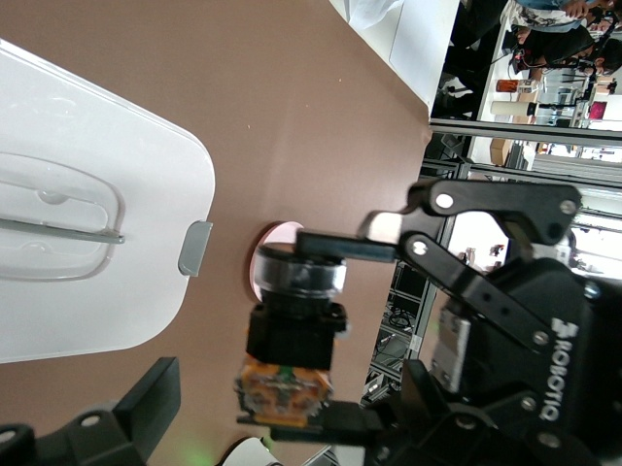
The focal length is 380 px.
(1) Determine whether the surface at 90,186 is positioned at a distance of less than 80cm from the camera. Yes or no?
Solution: Yes.
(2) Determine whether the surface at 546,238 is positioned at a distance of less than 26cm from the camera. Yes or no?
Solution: Yes.
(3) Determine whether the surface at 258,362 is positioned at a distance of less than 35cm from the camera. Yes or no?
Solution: Yes.
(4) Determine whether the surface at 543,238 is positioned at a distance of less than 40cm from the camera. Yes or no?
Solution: Yes.
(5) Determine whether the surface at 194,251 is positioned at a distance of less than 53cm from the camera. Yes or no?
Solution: Yes.
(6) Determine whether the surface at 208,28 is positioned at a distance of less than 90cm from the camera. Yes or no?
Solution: Yes.
